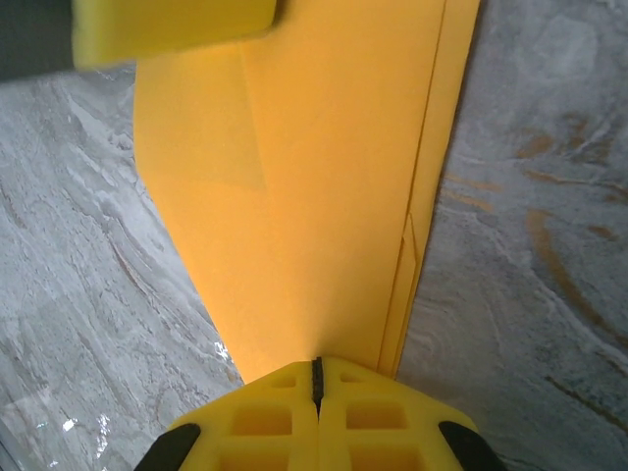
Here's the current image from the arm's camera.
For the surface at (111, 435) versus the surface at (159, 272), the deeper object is the surface at (111, 435).
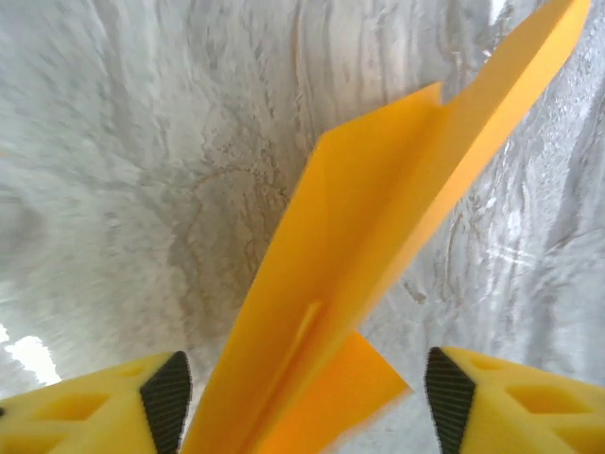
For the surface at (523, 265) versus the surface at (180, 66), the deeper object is the surface at (523, 265).
